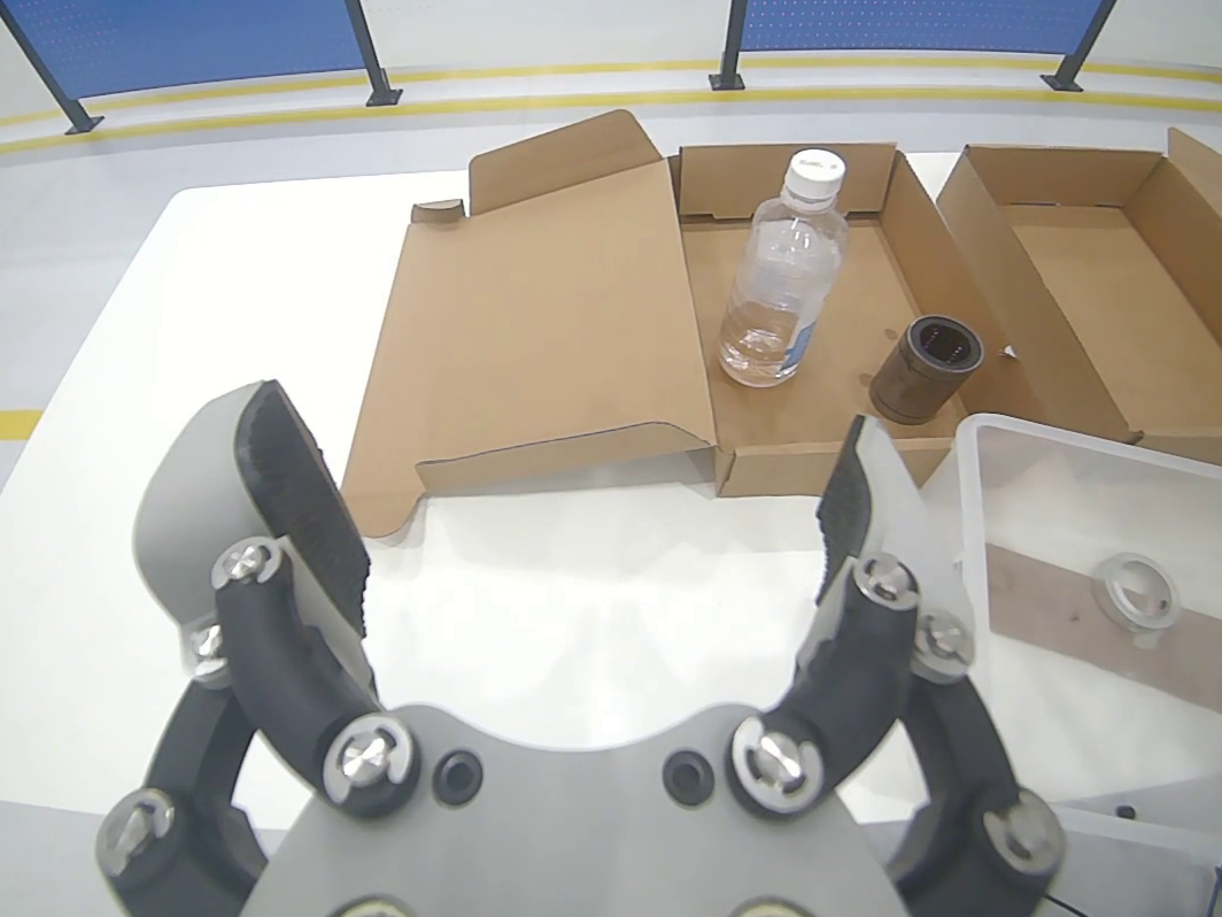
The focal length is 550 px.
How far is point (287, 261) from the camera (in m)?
0.56
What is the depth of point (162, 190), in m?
2.00
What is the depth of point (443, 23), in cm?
216.8
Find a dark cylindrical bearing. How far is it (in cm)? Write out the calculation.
Pixel: (929, 369)
Edge pixels: (895, 344), (951, 396)
Apparent span = √((951 - 895)² + (396 - 344)²) = 76 px
Actual span ≈ 5.1 cm
Depth = focal length × actual span / apparent span = 550 × 5.1 / 76 = 36.9 cm
